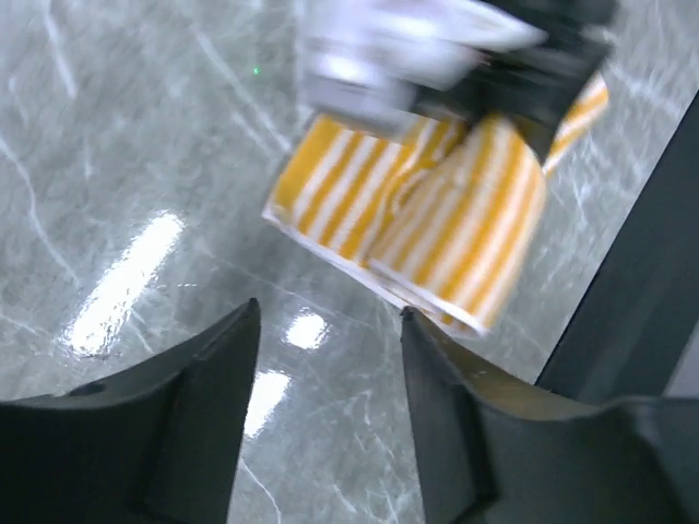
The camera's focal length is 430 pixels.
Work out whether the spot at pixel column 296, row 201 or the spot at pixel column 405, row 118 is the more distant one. spot at pixel column 296, row 201
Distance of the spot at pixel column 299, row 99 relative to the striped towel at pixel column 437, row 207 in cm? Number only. 11.3
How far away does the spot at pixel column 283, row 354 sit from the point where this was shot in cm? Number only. 27.3
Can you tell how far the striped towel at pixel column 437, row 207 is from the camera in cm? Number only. 24.0
